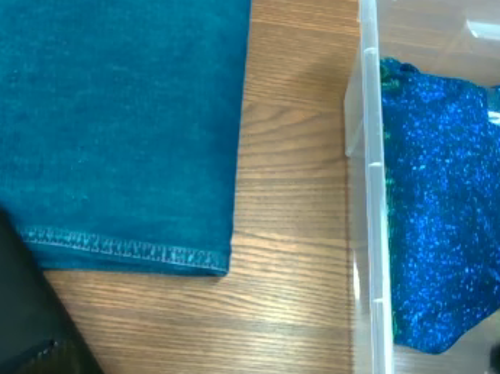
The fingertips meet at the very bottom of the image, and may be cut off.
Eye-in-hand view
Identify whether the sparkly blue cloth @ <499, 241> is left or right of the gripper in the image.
right
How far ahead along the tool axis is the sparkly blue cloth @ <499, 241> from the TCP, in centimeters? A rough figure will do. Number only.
25
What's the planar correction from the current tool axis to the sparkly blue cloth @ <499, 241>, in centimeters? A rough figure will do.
16 right; 12 down
